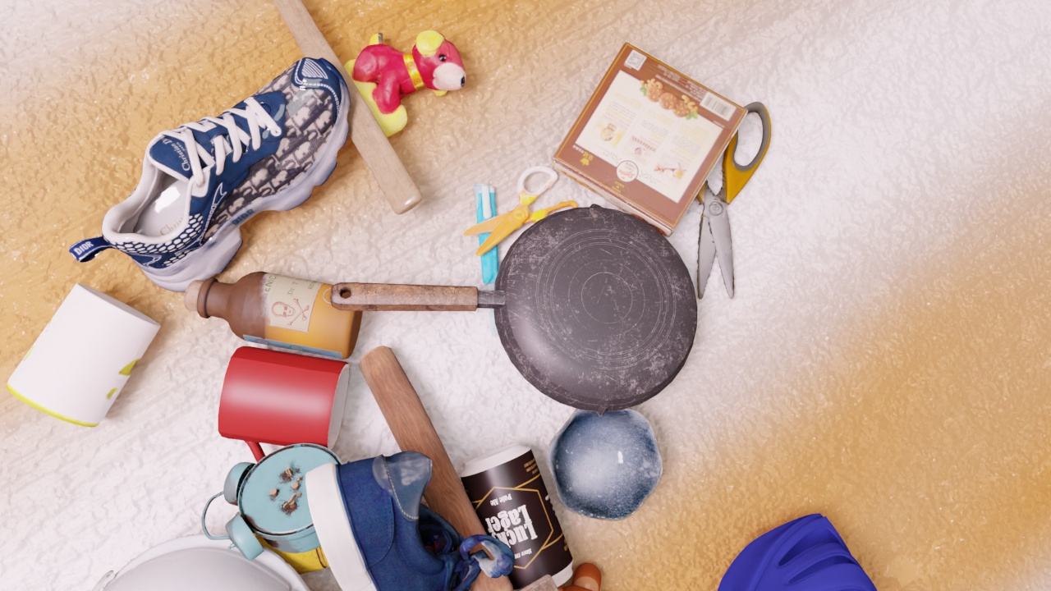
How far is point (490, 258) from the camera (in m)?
0.752
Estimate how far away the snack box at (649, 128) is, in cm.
76.4
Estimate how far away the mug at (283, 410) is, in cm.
69.3
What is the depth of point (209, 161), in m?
0.617
